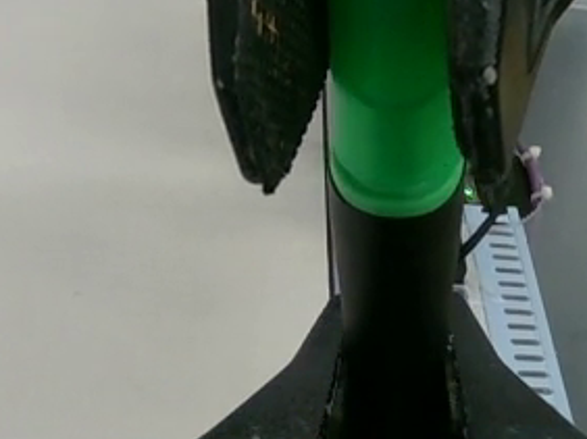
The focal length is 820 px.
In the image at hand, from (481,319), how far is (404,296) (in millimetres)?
390

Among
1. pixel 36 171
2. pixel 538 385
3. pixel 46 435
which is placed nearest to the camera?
pixel 46 435

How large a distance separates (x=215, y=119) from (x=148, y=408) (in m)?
0.228

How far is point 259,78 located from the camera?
7.5 centimetres

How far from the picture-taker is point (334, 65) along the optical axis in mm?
85

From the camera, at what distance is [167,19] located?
0.650m

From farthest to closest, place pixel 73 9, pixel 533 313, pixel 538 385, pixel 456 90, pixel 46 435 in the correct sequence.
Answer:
pixel 73 9 > pixel 533 313 > pixel 538 385 > pixel 46 435 > pixel 456 90

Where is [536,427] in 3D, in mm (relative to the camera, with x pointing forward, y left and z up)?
(89, -27, -23)

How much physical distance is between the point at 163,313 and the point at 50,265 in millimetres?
69

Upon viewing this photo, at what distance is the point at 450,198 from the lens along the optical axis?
0.092 metres

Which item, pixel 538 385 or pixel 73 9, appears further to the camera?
pixel 73 9

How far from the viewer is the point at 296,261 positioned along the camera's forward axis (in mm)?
494

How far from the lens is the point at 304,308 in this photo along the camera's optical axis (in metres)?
0.470

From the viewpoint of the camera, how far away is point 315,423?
0.306ft

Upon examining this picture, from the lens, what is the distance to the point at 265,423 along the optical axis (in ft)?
0.308

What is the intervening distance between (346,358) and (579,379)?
38.0cm

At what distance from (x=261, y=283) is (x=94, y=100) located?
190 mm

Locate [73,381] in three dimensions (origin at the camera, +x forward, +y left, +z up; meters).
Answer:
(0.423, 0.108, -0.081)

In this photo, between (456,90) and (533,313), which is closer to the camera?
(456,90)

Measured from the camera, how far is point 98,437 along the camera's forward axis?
0.403 m

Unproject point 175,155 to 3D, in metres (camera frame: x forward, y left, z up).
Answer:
(0.546, 0.075, 0.042)

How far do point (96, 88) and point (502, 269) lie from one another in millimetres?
303
